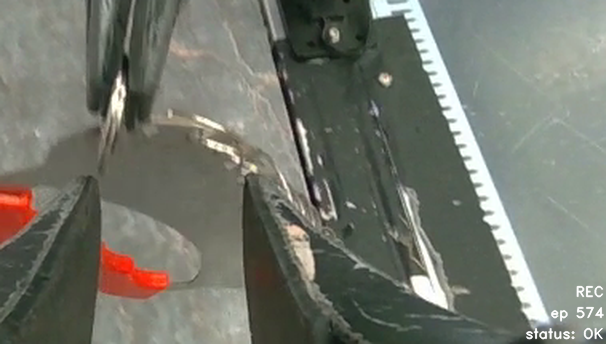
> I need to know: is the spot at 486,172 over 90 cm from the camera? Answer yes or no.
No.
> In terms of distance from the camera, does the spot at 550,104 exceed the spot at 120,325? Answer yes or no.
Yes.
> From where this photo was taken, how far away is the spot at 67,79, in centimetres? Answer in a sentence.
The camera sees the spot at 67,79 at a depth of 52.8 cm.
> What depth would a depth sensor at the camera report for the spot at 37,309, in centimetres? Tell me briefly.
The scene depth at the spot at 37,309 is 7.9 cm.
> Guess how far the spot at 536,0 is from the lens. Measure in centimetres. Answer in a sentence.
From where the picture was taken, the spot at 536,0 is about 61.4 cm away.
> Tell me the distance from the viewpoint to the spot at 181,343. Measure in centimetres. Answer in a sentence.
From the lens, the spot at 181,343 is about 45.2 cm away.
